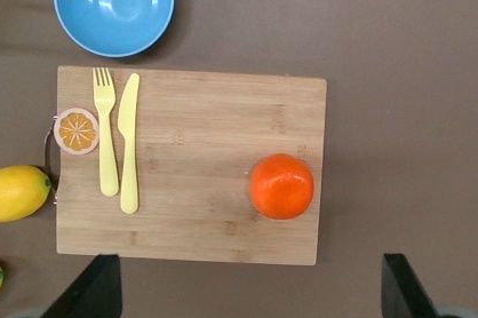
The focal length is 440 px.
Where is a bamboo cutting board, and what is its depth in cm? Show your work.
Position in the image: (206, 125)
Edge pixels: (60, 158), (321, 173)
Size in pixels = √((321 - 60)² + (173 - 158)²) = 261 px
True size ≈ 32.5 cm
Depth = focal length × true size / size in pixels = 440 × 32.5 / 261 = 54.8 cm
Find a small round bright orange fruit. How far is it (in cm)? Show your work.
Position in the image: (283, 183)
Edge pixels: (281, 153), (281, 219)
Size in pixels = 219 - 153 = 66 px
True size ≈ 7.3 cm
Depth = focal length × true size / size in pixels = 440 × 7.3 / 66 = 48.7 cm
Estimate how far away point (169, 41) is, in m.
0.550
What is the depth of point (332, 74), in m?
0.556
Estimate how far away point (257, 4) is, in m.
0.548
